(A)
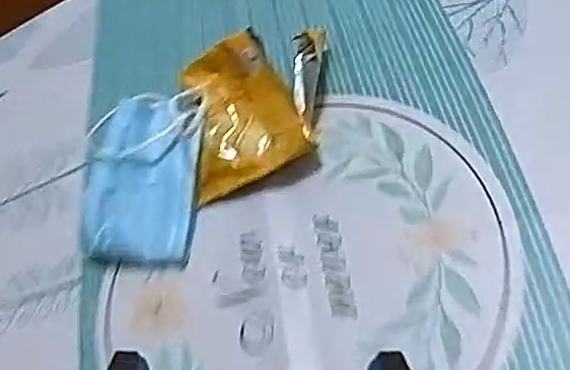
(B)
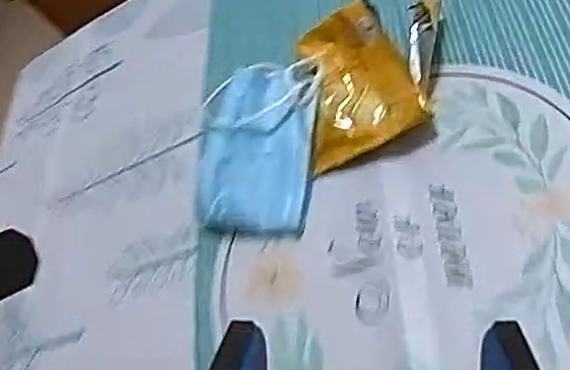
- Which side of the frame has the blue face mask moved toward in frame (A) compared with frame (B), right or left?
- left
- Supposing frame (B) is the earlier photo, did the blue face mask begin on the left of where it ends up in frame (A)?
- no
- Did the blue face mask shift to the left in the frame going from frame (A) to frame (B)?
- no
